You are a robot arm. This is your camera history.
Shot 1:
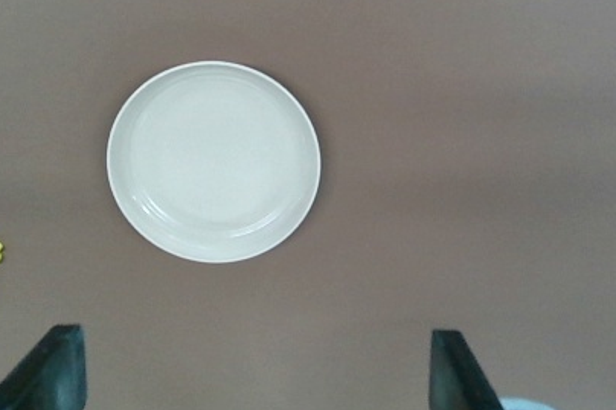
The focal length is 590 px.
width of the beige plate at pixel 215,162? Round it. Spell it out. Eight inches
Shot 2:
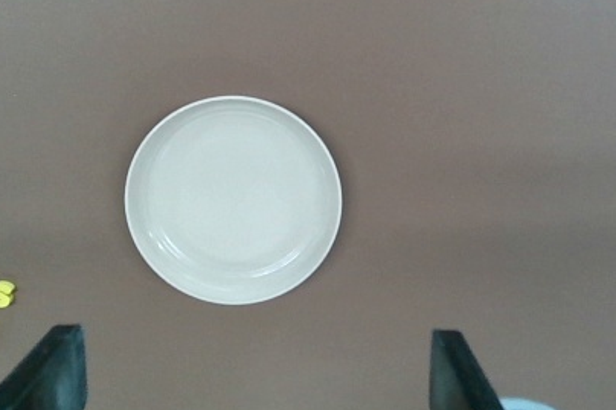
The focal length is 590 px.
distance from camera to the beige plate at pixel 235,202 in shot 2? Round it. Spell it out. Twenty-two inches
